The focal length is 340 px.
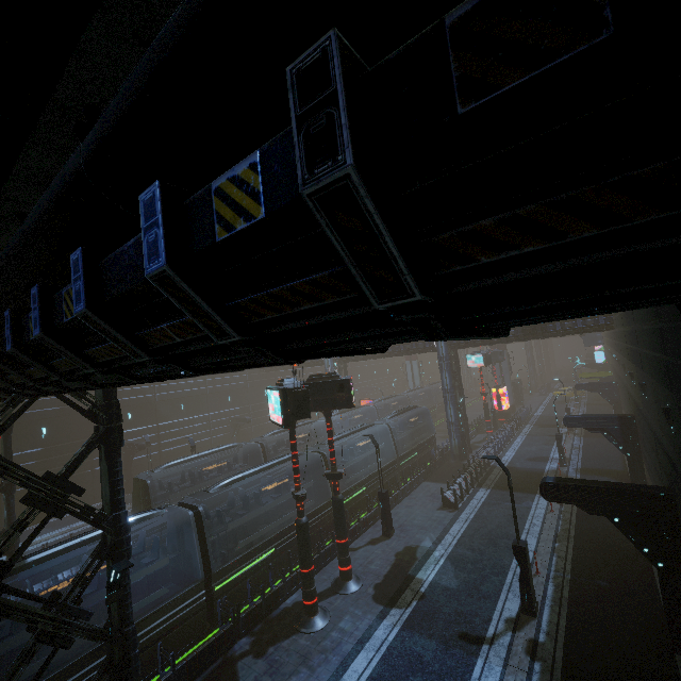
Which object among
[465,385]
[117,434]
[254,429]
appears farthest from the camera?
[465,385]

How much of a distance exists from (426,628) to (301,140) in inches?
641

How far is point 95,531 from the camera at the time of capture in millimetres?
12016

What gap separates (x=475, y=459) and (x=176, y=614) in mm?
25887

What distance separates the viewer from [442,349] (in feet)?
104

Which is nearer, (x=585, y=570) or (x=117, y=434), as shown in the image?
(x=117, y=434)

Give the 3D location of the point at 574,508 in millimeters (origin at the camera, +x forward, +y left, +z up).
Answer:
(20000, -13719, -9844)

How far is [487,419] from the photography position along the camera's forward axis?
37.2 metres

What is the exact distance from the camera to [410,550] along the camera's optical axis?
17609 mm

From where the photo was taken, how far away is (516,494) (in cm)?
2273

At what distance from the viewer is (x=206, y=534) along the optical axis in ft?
46.4

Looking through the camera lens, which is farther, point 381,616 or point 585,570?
point 585,570

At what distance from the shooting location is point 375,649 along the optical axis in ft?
38.9

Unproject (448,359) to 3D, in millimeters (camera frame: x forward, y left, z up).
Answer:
(31266, -9917, -1710)

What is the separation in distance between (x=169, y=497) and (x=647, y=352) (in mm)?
23680

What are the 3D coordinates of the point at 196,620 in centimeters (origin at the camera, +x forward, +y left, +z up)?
(1323, 560, -1089)

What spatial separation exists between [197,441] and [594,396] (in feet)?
196

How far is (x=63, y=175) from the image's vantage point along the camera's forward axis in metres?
2.65

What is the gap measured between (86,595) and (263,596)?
630 cm

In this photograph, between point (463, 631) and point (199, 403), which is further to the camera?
point (199, 403)

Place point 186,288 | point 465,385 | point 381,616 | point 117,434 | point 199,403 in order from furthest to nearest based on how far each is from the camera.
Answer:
1. point 465,385
2. point 199,403
3. point 381,616
4. point 117,434
5. point 186,288

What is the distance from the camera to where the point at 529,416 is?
1799 inches

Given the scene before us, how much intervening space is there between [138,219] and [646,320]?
1341 centimetres
